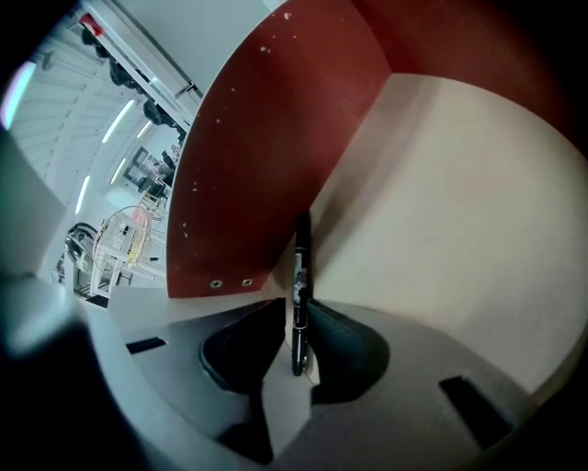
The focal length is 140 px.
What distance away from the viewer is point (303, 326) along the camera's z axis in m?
0.094

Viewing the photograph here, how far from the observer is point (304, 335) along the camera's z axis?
0.093 meters
